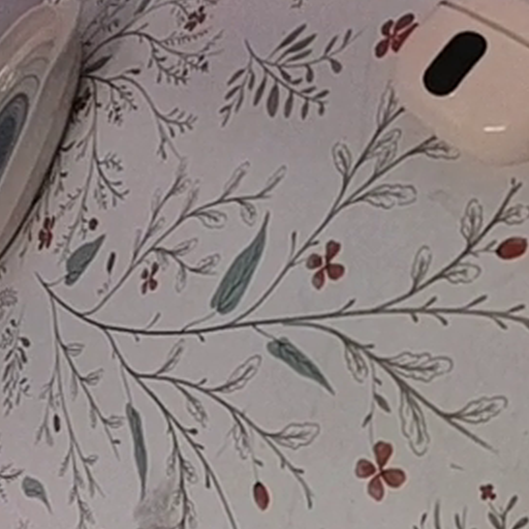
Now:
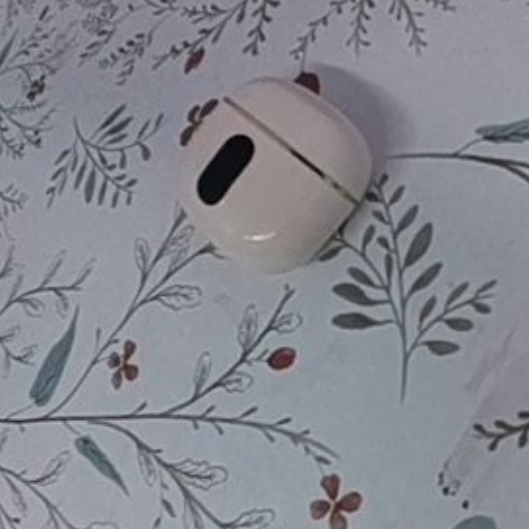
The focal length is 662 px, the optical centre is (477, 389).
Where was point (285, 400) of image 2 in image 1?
[517, 287]
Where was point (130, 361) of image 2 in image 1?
[334, 260]
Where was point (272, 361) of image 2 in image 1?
[501, 251]
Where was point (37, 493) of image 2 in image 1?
[220, 400]
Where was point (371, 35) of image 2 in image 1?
out of view
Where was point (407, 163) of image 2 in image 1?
out of view
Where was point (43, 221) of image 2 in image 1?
[219, 138]
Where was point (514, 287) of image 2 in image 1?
out of view
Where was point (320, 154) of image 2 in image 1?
out of view
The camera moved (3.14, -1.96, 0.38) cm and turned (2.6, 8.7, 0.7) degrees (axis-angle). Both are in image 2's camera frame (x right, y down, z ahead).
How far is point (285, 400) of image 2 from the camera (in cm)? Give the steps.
Same point in image 1: (517, 287)
Lens distortion: small
With the camera's turn undone = (517, 287) rotated by (-2.6, -8.7, -0.7) degrees = (415, 318)
Parallax in x = 415 − 285 = 130 px
Pixels from centre = 415 − 477 = -62 px
Depth = (focal length × move right − pixels from centre × move ahead) ÷ parallax = (662 × 3.14 − (-62) × 0.38) ÷ 130 = (2078.68 − (-23.56)) ÷ 130 = 2102.24 ÷ 130 = 16.2 cm
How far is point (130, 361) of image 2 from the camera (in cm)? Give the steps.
Same point in image 1: (334, 260)
Lens distortion: too large to triangulate
Depth by eye ≈ 17.3 cm
